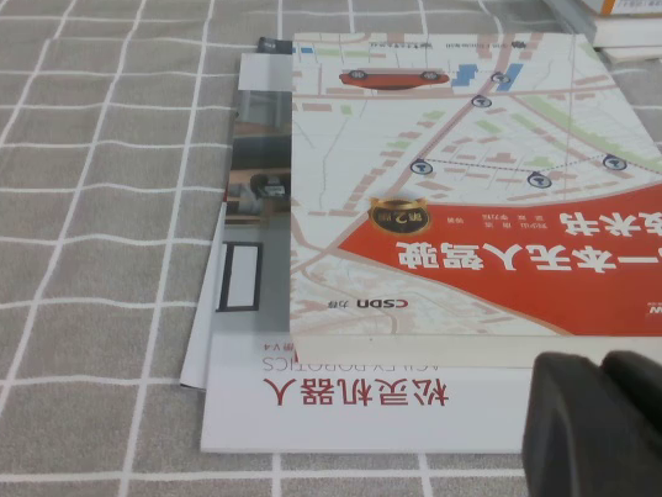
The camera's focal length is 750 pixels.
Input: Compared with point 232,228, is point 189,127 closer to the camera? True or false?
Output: false
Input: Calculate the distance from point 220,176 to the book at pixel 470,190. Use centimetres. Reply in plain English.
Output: The distance from point 220,176 to the book at pixel 470,190 is 12.9 centimeters.
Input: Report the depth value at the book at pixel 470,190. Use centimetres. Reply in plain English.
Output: The estimated depth of the book at pixel 470,190 from the camera is 33.3 centimeters.
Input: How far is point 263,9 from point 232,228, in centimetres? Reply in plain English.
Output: Measured point to point, point 263,9 and point 232,228 are 25.6 centimeters apart.
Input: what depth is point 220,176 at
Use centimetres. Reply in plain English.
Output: Point 220,176 sits 38.4 centimeters from the camera.
